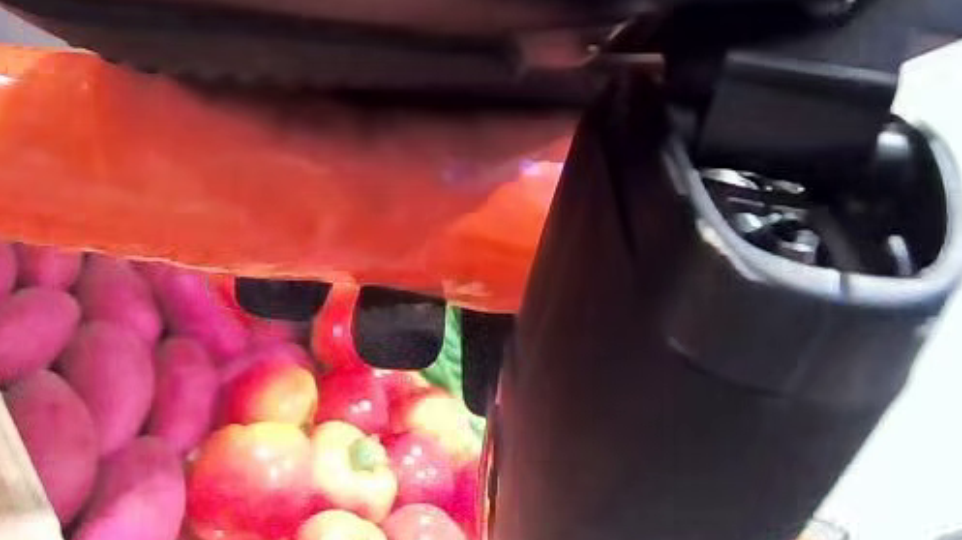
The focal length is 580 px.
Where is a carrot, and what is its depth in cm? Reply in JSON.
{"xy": [49, 148], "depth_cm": 9.0}
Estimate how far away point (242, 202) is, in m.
0.091
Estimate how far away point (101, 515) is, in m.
0.300
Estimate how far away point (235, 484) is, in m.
0.348
